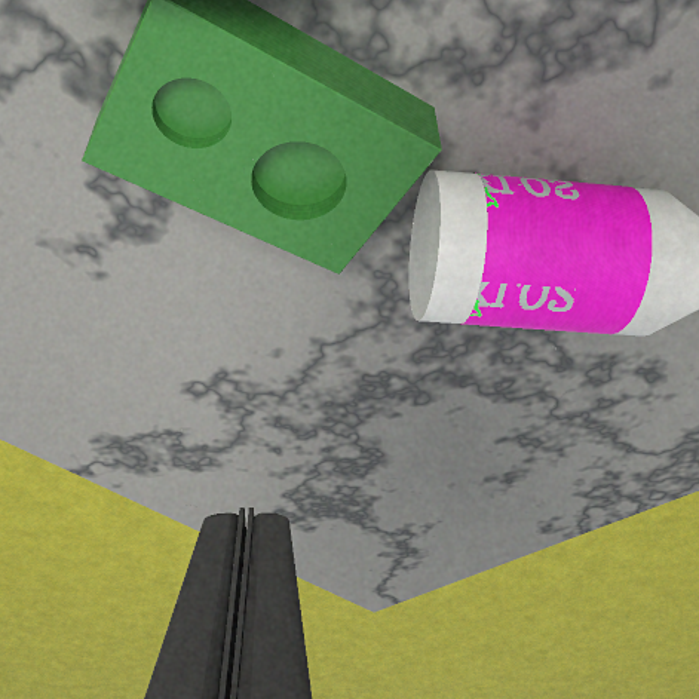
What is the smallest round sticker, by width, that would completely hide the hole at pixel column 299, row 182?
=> About 0.031 meters.
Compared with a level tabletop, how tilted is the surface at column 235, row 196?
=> About 0°.
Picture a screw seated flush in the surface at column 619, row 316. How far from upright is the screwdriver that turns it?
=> About 6°.
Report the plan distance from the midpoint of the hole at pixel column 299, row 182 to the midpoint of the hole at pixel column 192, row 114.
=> About 0.040 meters.
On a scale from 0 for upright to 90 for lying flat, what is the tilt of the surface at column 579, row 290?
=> About 73°.
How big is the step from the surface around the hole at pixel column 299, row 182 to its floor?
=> About 0.008 meters.
